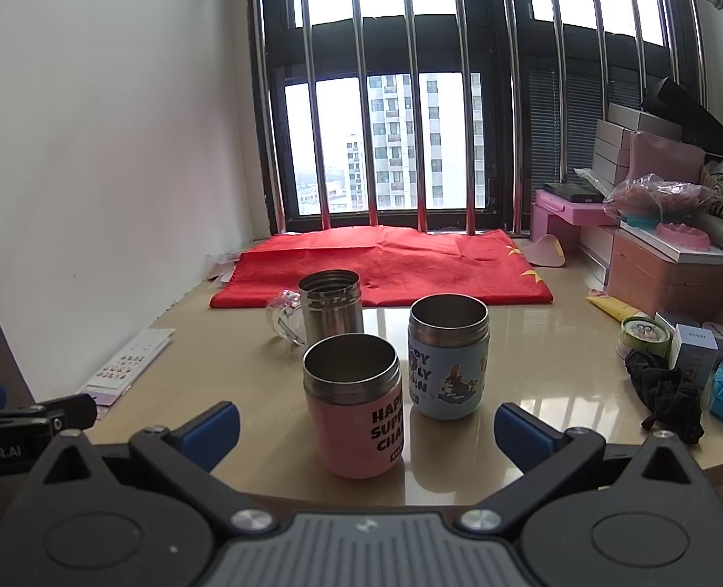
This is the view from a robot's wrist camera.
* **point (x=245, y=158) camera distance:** 111 centimeters
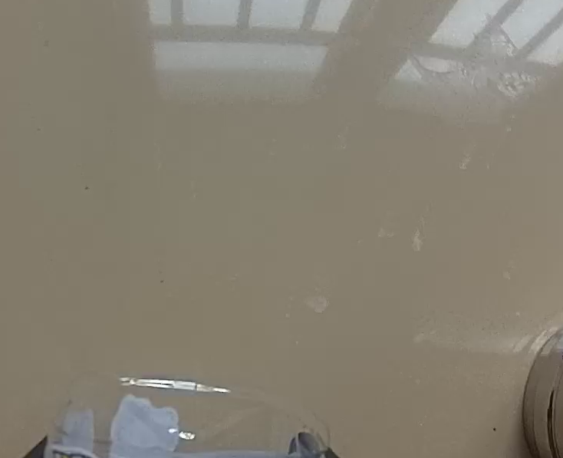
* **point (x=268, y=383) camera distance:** 18 centimeters
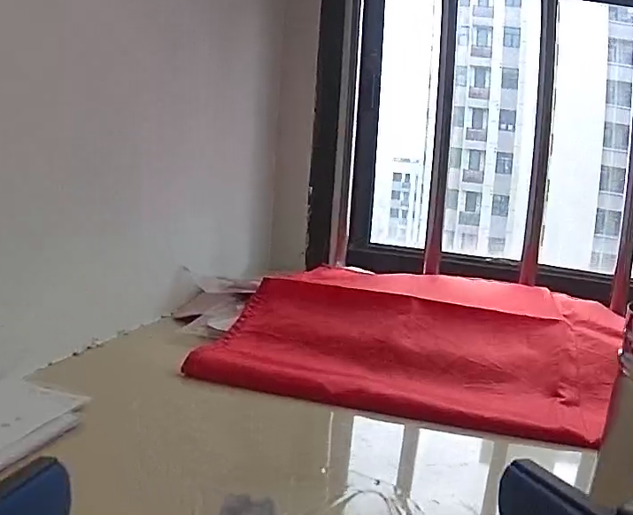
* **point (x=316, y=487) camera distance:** 37 centimeters
